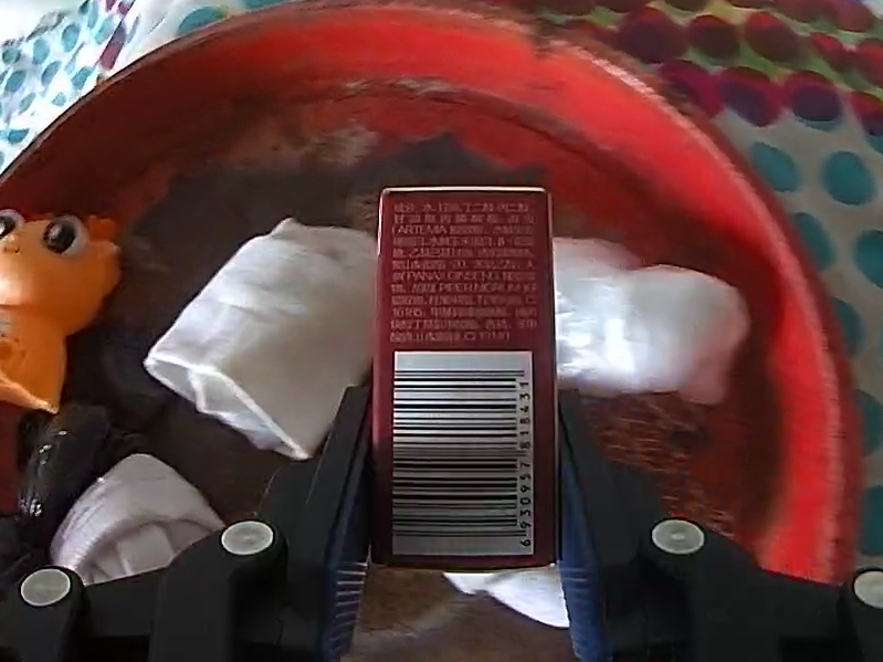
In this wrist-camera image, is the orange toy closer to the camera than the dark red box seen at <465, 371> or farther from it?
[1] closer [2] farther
2
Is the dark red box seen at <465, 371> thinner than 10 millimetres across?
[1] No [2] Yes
1
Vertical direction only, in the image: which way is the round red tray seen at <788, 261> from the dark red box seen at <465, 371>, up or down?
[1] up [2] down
1
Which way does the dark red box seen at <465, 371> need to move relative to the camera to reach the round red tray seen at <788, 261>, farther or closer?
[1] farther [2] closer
1
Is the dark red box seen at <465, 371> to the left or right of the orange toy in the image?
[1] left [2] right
2
